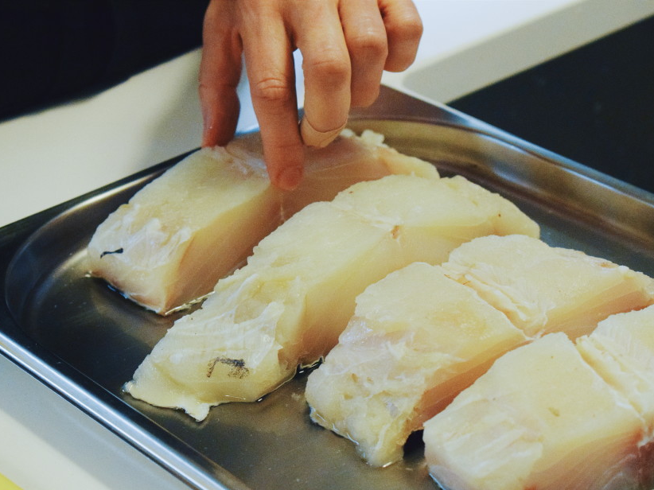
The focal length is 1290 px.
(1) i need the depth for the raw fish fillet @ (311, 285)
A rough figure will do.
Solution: Around 51 cm
